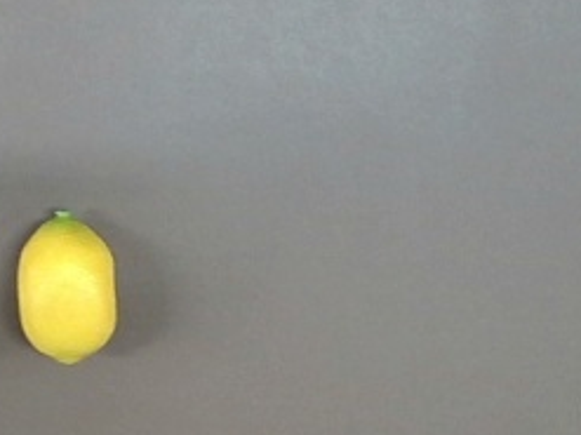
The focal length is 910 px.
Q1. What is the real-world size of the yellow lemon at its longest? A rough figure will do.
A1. 9 cm.

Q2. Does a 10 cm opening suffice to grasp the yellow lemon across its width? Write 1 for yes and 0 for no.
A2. 1

